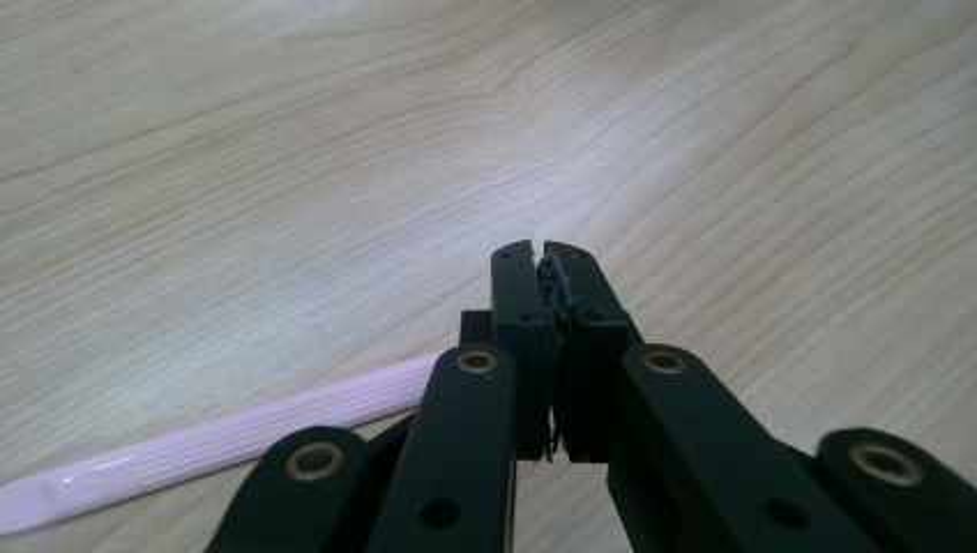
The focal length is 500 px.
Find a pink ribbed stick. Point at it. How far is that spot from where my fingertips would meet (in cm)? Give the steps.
Where the fingertips would meet: pixel (533, 305), depth ~ 11.2 cm
Pink ribbed stick: pixel (231, 443), depth ~ 12.9 cm
Forward = object depth - fingertip depth = 12.9 - 11.2 = 1.7 cm
Right of the fingertips ~ -7.7 cm
Down from the fingertips ~ 3.7 cm
Total distance = sqrt(forward**2 + right**2 + down**2) = sqrt(1.7**2 + (-7.7)**2 + 3.7**2) = 8.7 cm
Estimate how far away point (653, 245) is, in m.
0.160
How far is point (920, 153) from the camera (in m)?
0.186
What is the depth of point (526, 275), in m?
0.092
